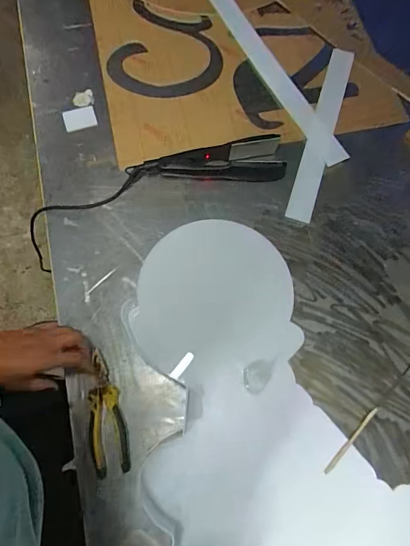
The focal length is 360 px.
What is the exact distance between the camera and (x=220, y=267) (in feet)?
2.25

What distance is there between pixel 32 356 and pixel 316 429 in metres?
0.46

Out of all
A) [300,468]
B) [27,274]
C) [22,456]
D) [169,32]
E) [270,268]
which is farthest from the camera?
[27,274]

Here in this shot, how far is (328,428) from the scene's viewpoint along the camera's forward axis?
60.4cm

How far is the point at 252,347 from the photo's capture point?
652mm

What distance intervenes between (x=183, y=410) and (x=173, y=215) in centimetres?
36.4

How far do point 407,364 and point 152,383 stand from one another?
445 mm

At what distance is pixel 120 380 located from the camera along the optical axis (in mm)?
617

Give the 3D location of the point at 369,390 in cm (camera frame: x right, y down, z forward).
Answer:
(28.2, 20.2, 62.6)

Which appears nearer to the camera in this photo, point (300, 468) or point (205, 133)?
point (300, 468)

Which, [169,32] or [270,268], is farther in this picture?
[169,32]

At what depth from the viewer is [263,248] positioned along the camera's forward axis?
69.0 centimetres

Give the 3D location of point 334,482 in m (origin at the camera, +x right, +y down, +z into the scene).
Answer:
(0.204, 0.329, 0.574)

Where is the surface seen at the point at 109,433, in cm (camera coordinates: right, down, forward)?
(-15.4, 25.8, 58.7)

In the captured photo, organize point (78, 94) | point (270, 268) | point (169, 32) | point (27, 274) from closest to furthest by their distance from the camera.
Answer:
point (270, 268)
point (78, 94)
point (169, 32)
point (27, 274)

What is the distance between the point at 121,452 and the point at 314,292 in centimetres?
43.4

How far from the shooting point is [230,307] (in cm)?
67.2

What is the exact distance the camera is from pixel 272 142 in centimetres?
72.8

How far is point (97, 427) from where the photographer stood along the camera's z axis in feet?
1.93

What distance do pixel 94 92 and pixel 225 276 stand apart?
514 mm

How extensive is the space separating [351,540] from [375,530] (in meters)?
0.04

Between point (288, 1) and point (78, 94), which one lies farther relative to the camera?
point (288, 1)

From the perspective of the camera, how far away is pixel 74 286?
26.49 inches
